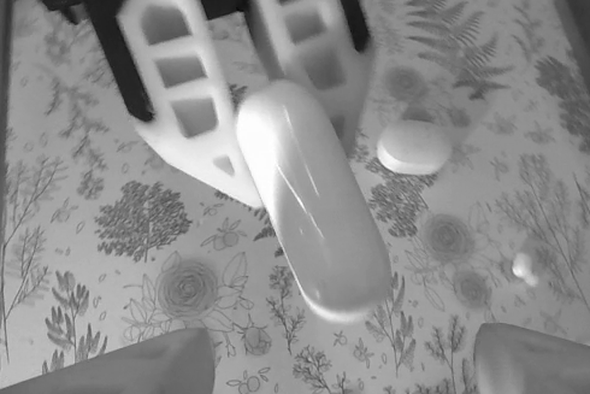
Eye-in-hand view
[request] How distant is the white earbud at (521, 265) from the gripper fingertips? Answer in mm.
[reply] 297 millimeters.
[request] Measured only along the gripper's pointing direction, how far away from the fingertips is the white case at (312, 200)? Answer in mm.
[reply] 23 millimeters.
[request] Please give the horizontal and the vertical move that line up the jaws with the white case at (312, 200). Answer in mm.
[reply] 7 millimeters to the left, 21 millimeters up.
